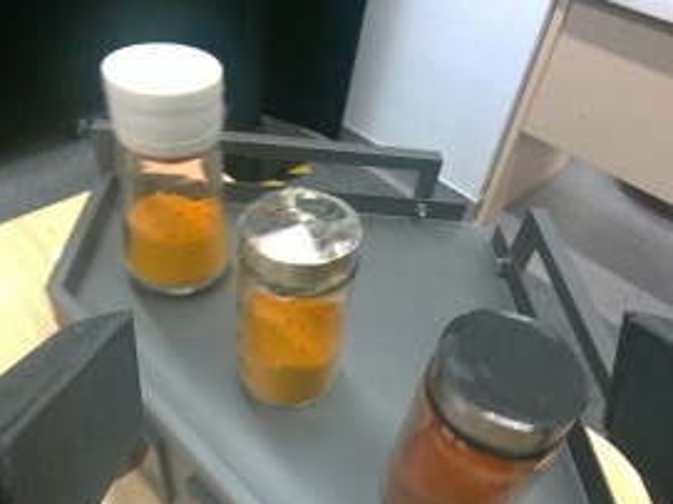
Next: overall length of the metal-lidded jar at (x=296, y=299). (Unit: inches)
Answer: close to 4.6 inches
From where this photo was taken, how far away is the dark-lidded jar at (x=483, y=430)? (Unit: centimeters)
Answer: Around 19.4 centimeters.
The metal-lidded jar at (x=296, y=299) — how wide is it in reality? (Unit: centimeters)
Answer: It measures about 5.3 centimeters.
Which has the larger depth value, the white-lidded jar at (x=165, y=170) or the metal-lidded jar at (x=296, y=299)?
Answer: Probably the white-lidded jar.
